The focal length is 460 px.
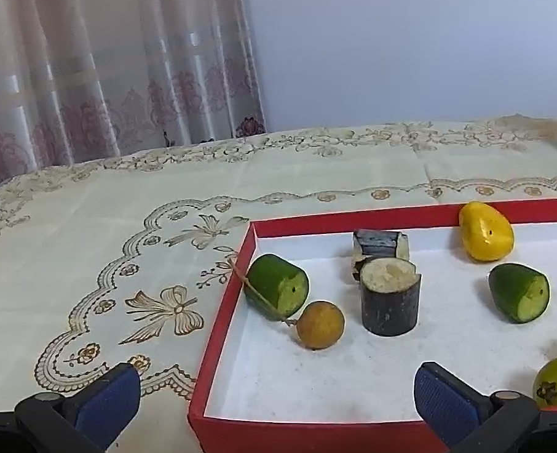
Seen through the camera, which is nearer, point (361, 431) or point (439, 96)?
point (361, 431)

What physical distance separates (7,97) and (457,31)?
3.490ft

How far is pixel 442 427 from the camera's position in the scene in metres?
0.112

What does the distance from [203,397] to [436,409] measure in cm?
12.3

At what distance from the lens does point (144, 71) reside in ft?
3.489

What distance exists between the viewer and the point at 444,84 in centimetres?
113.3

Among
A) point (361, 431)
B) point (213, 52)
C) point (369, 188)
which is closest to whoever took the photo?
point (361, 431)

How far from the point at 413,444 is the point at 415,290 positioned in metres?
0.094

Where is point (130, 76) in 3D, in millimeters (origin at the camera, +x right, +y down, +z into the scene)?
(-354, -364, 1031)

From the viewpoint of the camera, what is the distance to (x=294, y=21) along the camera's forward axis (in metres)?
1.241

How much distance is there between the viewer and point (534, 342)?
0.233 m

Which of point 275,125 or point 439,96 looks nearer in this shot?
point 439,96

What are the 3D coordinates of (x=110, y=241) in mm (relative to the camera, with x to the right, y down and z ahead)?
(-166, 13, 435)

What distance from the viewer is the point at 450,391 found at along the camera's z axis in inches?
4.33

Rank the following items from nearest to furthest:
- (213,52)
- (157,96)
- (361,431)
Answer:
(361,431), (157,96), (213,52)

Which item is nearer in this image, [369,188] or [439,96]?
[369,188]

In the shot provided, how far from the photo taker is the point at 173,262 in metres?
0.377

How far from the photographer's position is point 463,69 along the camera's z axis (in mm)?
1088

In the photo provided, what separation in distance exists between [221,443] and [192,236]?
25.0cm

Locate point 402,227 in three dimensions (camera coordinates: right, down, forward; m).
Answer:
(0.092, 0.000, 0.333)

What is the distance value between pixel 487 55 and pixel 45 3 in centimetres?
107.0

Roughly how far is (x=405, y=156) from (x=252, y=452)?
0.422 meters

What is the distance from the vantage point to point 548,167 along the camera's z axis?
18.04 inches
